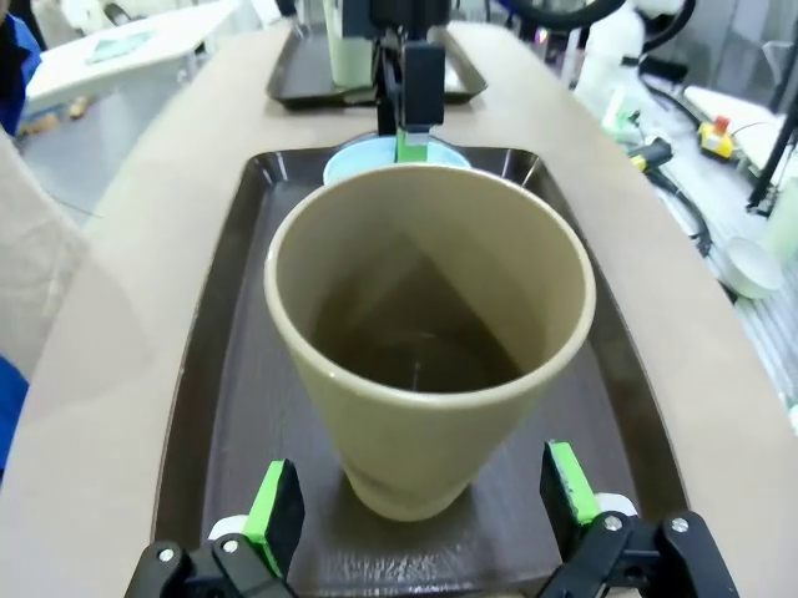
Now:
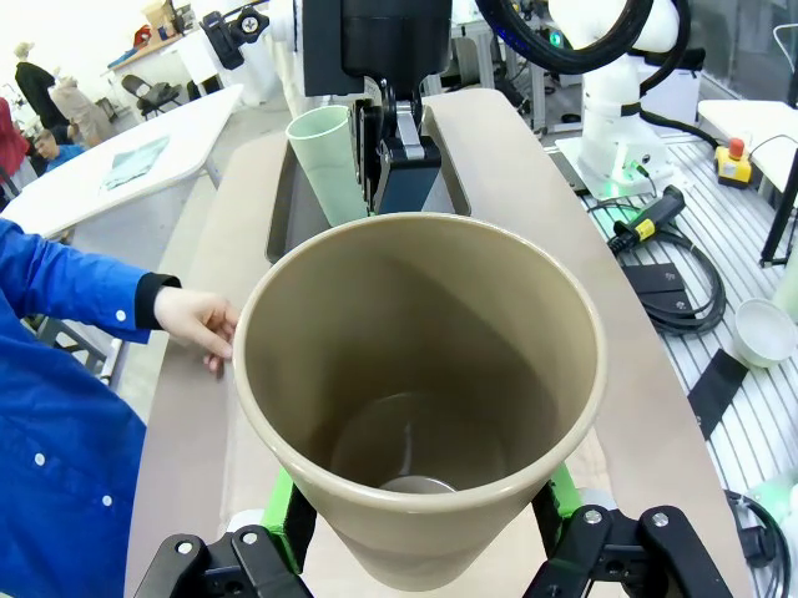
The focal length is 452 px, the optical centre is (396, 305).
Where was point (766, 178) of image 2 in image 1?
[745, 157]
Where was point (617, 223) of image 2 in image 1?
hidden
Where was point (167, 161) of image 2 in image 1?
[153, 45]
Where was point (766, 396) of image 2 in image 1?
[754, 324]
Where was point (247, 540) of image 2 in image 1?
on the gripper
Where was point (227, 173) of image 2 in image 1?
[222, 49]
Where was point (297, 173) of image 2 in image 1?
[300, 47]
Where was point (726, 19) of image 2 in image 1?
[710, 51]
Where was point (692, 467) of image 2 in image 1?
[725, 324]
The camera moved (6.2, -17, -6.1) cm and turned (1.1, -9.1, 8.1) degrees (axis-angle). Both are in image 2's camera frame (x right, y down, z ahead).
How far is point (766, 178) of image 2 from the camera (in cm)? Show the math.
In image 1: (745, 157)
Lens distortion: too large to triangulate
Depth ≈ 72.2 cm
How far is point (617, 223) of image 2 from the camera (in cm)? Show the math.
In image 1: hidden, so can't triangulate
Depth ≈ 69.6 cm
